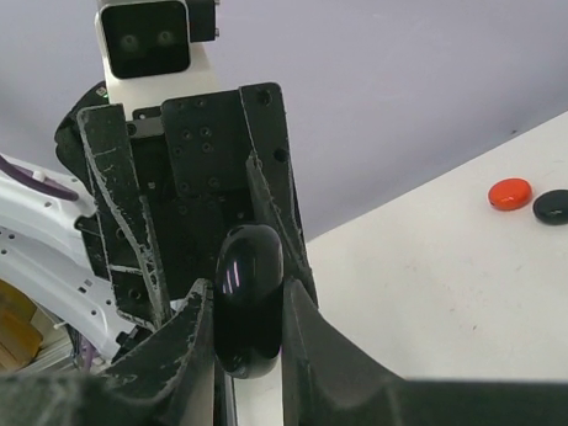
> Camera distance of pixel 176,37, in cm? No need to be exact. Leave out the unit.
24
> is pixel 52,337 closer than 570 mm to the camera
no
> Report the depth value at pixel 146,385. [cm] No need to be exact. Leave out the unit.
7
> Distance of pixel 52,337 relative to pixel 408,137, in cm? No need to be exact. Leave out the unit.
75
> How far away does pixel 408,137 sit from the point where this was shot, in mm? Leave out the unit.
802
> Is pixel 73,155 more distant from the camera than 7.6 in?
yes
